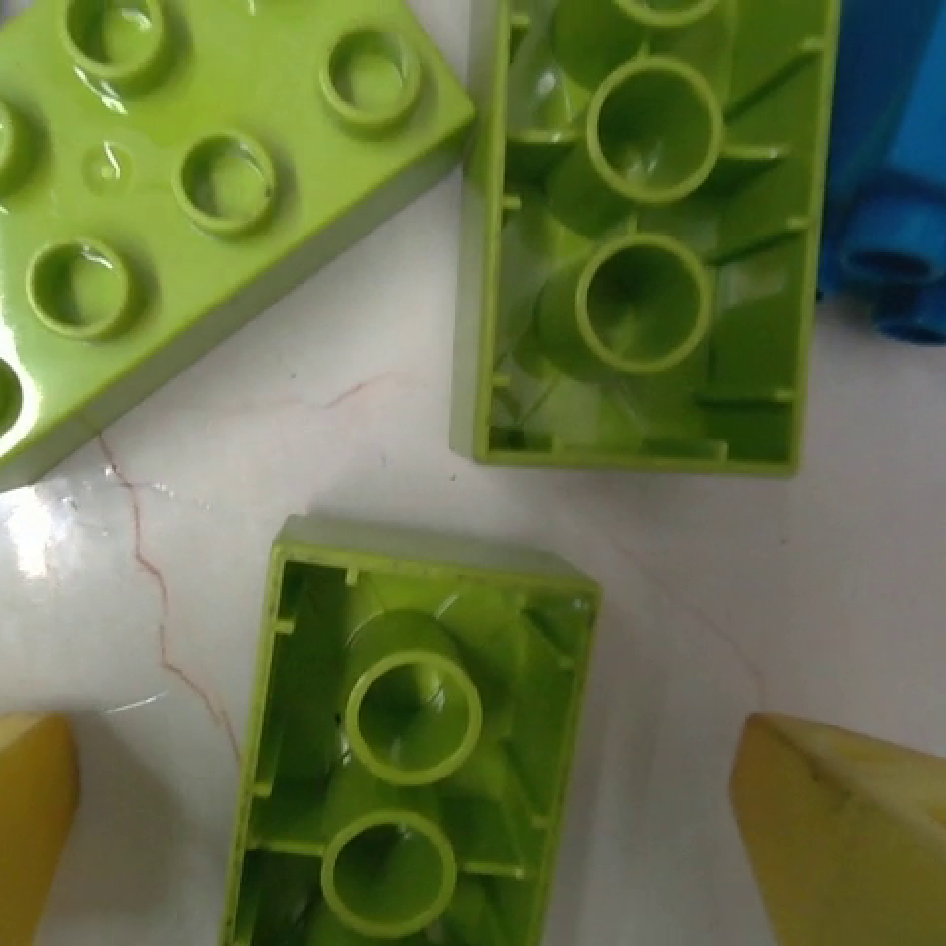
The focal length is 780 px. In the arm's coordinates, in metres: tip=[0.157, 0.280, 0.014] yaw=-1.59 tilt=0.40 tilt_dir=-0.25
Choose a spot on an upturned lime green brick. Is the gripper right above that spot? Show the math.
Upturned lime green brick: pixel (408, 732)
Where the gripper would land: (405, 749)
Error right in the picture ≈ 0.000 m
Error up in the picture ≈ 0.006 m
Picture right, in the arm's axes = (cos(yaw), sin(yaw)) = (cos(-1.59), sin(-1.59)) = (-0.019, -1.000)
Picture up, in the arm's axes = (-sin(yaw), cos(yaw)) = (1.000, -0.019)
Move = error right · picture right + error up · picture up = 0.000 · (-0.019, -1.000) + 0.006 · (1.000, -0.019) = (0.006, 0.000) m
Target = tip + move = (0.157, 0.280) + (0.006, 0.000) = (0.163, 0.280) m
Length of the move = √(0.006² + 0.000²) = 0.006 m
Lined up (within 0.02 m)? 0.006 < 0.02, so yes
